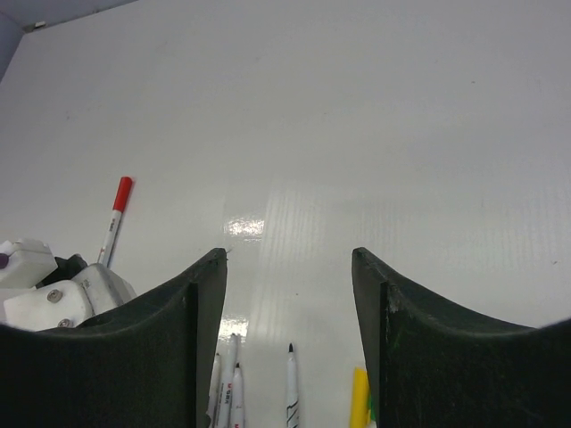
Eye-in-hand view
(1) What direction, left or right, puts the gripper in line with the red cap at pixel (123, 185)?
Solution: left
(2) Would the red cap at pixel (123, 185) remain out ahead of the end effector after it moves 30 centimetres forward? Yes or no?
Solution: No
